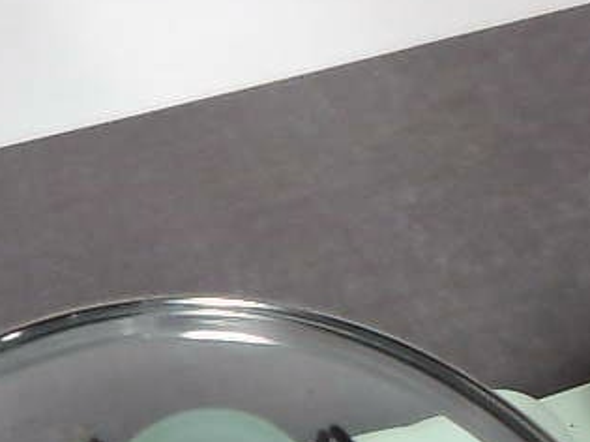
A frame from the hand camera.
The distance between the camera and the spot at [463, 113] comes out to 27 inches.
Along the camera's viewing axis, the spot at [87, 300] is 22 inches out.
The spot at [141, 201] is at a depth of 24 inches.
